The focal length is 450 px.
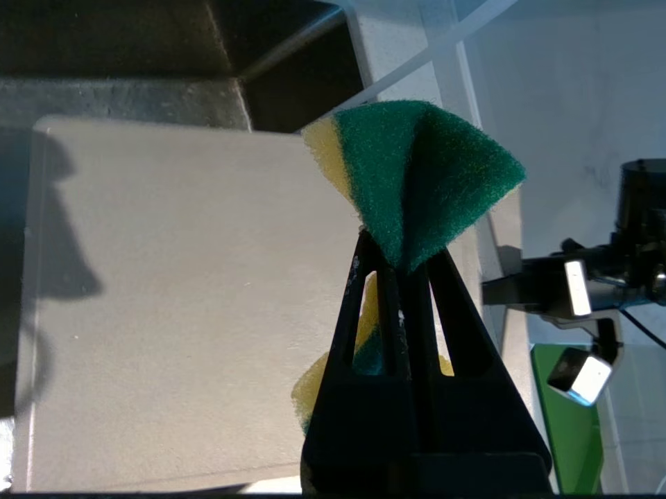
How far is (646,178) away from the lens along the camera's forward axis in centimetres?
35.9

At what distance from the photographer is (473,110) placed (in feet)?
2.38

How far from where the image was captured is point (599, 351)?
1.228 ft

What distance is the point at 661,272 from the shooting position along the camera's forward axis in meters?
0.35

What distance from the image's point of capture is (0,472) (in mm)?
416

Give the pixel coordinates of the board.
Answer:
(191,298)

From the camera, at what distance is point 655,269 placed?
353mm

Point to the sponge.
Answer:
[420, 166]

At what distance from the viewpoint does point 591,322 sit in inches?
14.34
